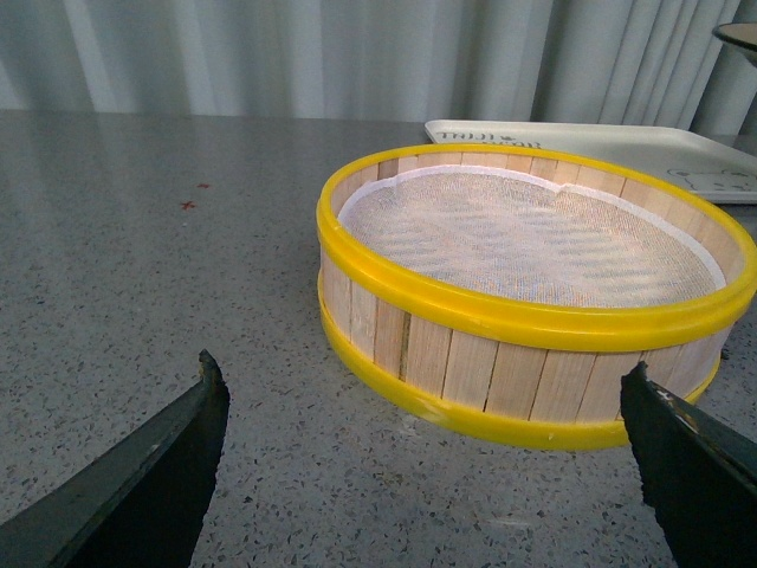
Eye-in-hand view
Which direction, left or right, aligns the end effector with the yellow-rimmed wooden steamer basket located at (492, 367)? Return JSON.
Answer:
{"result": "right"}
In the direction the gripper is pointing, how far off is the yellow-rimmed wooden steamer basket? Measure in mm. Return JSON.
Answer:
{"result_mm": 64}
